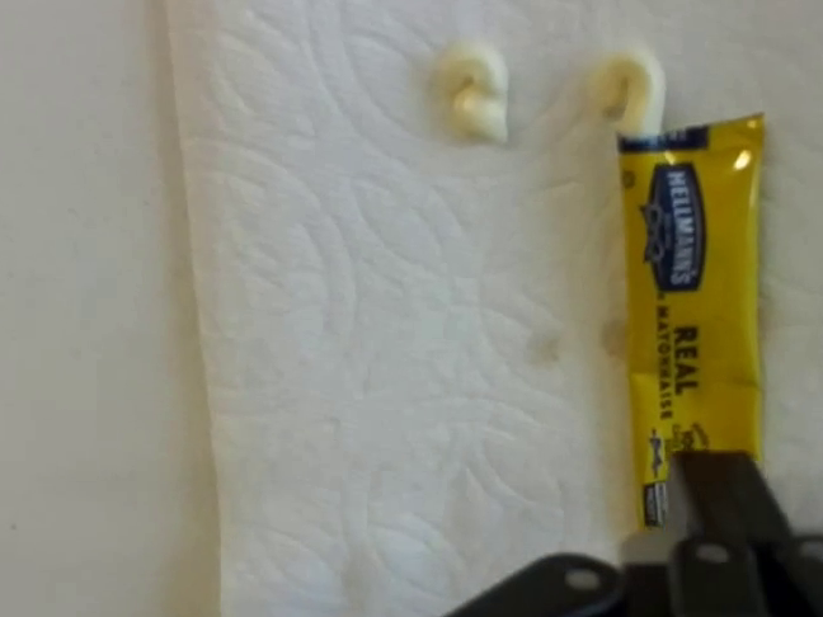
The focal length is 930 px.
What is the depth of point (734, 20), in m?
0.173
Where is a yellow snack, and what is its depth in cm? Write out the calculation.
Location: (715, 312)
Edge pixels: (625, 324), (759, 319)
Apparent size = √((759 − 625)² + (324 − 319)²) = 134 px
Actual size ≈ 2.7 cm
Depth = focal length × actual size / apparent size = 930 × 2.7 / 134 = 18.7 cm
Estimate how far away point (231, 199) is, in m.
0.192
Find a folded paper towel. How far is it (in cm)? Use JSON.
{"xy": [404, 312], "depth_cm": 19.9}
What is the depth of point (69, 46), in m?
0.185
